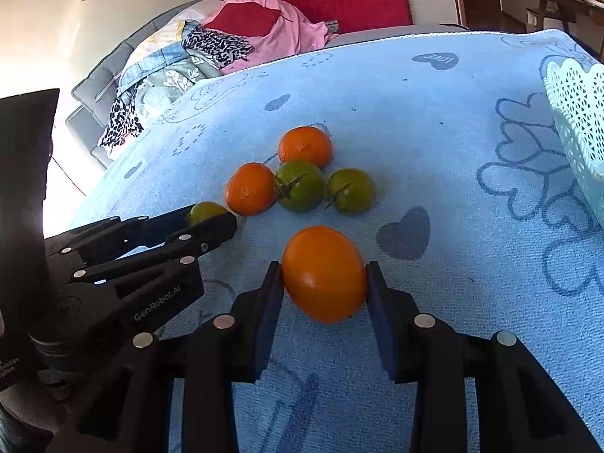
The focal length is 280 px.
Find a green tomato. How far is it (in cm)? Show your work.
Location: (298, 179)
Endpoints: (300, 160), (300, 212)
Span in pixels = 212 - 160 = 52 px
Physical span ≈ 3.3 cm
Distance = focal length × physical span / span in pixels = 280 × 3.3 / 52 = 17.8 cm
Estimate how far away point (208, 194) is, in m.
0.238
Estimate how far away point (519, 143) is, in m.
0.169
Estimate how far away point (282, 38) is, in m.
1.490
